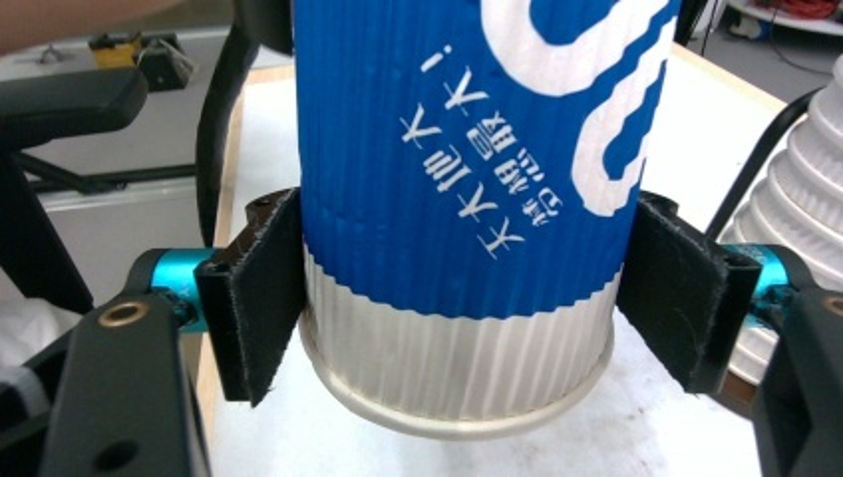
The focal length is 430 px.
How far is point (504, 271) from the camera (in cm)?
7.5
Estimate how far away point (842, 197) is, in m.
0.150
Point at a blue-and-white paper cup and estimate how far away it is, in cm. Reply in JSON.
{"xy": [478, 104], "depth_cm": 6.4}
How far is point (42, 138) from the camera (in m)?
0.340
